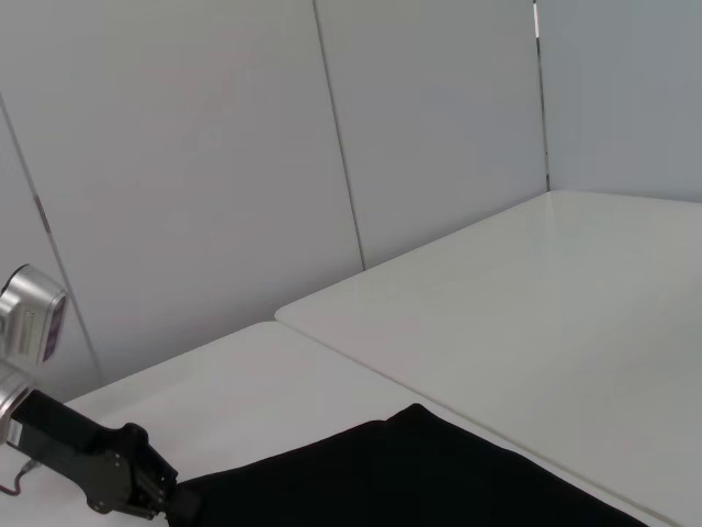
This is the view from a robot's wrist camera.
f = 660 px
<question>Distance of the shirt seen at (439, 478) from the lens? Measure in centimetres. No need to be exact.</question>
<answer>It's roughly 51 centimetres from the lens.</answer>
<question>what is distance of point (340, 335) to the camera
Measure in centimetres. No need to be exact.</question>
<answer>80 centimetres, roughly.</answer>
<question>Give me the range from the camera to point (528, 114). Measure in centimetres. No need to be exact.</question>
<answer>Depth: 110 centimetres.</answer>
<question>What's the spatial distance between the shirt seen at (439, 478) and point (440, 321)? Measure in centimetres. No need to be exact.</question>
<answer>Approximately 29 centimetres.</answer>
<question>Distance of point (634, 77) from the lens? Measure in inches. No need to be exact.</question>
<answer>Estimated at 38 inches.</answer>
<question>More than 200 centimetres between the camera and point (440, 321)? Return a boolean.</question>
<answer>False</answer>
